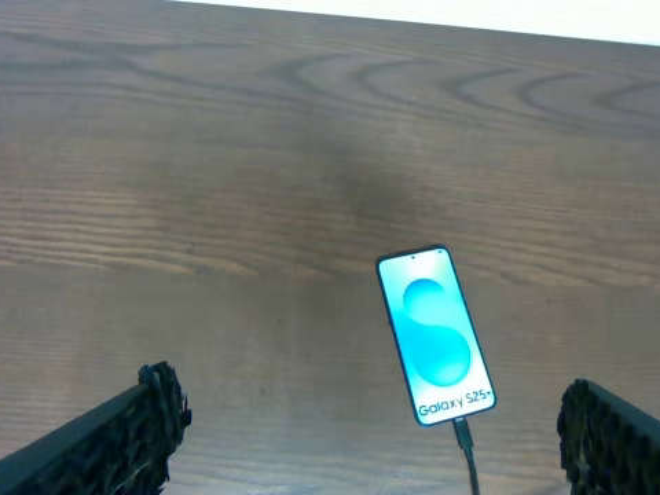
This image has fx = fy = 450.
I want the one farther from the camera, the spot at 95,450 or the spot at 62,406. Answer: the spot at 62,406
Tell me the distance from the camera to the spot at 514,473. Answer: approximately 14.6 inches
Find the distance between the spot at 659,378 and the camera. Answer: approximately 15.8 inches
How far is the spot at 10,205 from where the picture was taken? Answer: approximately 18.2 inches
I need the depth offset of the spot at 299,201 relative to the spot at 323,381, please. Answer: approximately 2.7 inches
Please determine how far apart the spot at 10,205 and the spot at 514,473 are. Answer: approximately 21.1 inches
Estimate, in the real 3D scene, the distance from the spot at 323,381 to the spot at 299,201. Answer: approximately 7.2 inches
